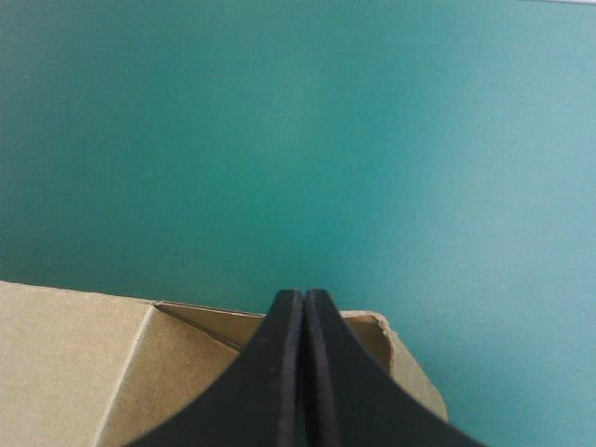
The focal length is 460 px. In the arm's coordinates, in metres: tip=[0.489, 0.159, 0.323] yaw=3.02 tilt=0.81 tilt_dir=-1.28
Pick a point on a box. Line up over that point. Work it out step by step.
Box: at (98, 367)
Where the gripper would land: (425, 359)
Gap right in the picture ≈ -0.120 m
Gap up in the picture ≈ -0.011 m
Picture right, in the arm's axes = (cos(yaw), sin(yaw)) = (cos(3.02), sin(3.02)) = (-0.993, 0.121)
Picture up, in the arm's axes = (-sin(yaw), cos(yaw)) = (-0.121, -0.993)
Move = gap right × picture right + gap up × picture up = -0.120 × (-0.993, 0.121) + (-0.011) × (-0.121, -0.993) = (0.120, -0.004) m
New position = tip + move = (0.489, 0.159) + (0.120, -0.004) = (0.609, 0.155) m
Length of the move = √(0.120² + (-0.004)²) = 0.120 m
Lined up before the move (within 0.02 m)? 0.120 ≥ 0.02, so no
